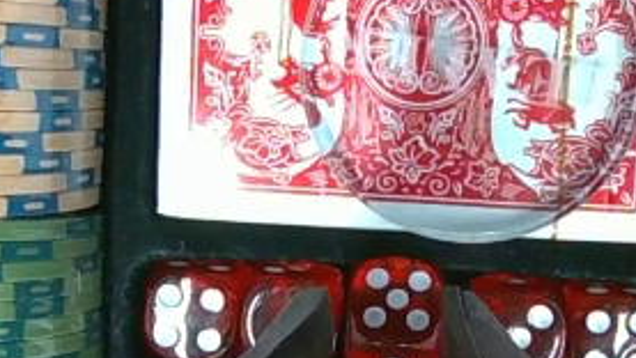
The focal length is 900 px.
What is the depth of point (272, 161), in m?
0.158
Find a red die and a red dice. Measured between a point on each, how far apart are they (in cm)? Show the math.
Red die: pixel (393, 301), depth ≈ 16.2 cm
Red dice: pixel (526, 306), depth ≈ 16.3 cm
Offset in the image plane ≈ 2.4 cm
Depth offset = 16.3 − 16.2 = 0.1 cm
Straight-line distance = √(offset in the image plane² + depth offset²) = √(2.4² + 0.1²) = 2.4 cm
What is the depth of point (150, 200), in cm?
16.1
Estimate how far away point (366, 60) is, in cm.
15.3
